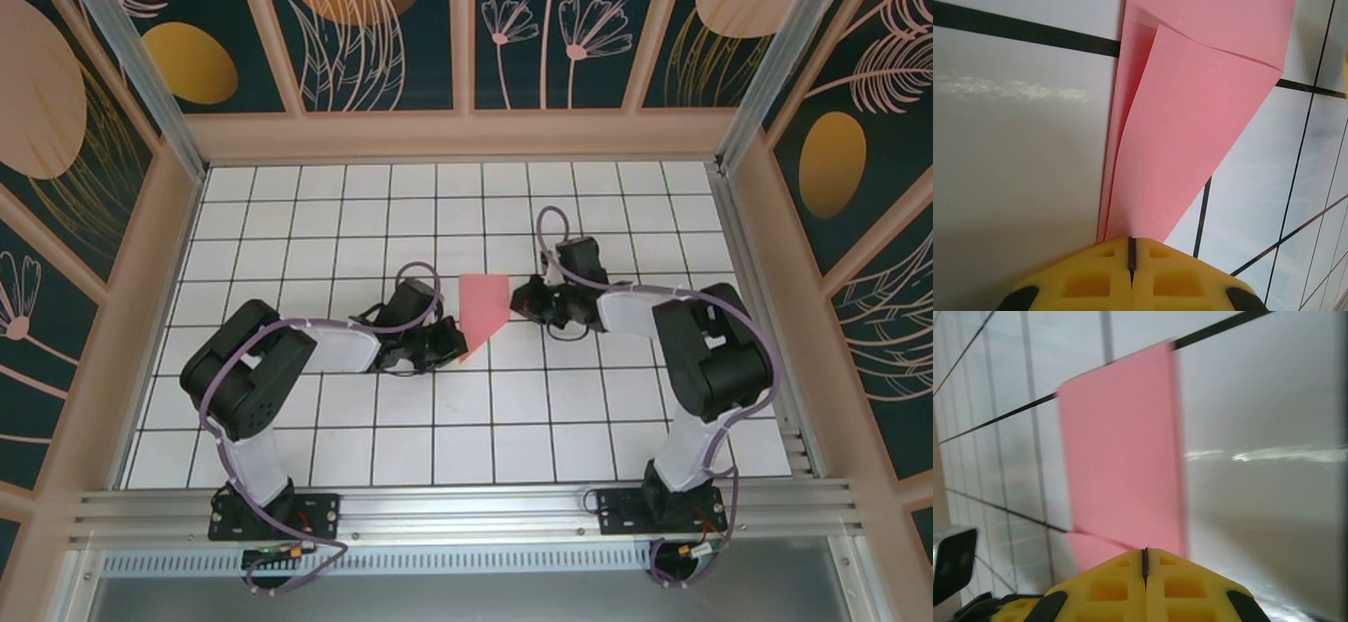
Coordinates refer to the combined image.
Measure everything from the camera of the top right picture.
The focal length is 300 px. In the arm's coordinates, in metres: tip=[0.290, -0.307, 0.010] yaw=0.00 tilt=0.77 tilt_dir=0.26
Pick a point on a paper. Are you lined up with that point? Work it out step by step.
Paper: pixel (1191, 110)
Spot straight below the gripper: (1125, 248)
Offset right in the image: about 0.029 m
Offset up in the image: about 0.041 m
Image right, in the arm's axes = (cos(yaw), sin(yaw)) = (cos(0.00), sin(0.00)) = (1.000, 0.000)
Image up, in the arm's axes = (-sin(yaw), cos(yaw)) = (0.000, 1.000)
Move = offset right * image right + offset up * image up = 0.029 * (1.000, 0.000) + 0.041 * (0.000, 1.000) = (0.029, 0.041) m
Goal = tip + move = (0.290, -0.307) + (0.029, 0.041) = (0.319, -0.266) m
Distance to move = sqrt(0.029^2 + 0.041^2) = 0.050 m
Lined up (within 0.02 m)? 0.050 >= 0.02, so no
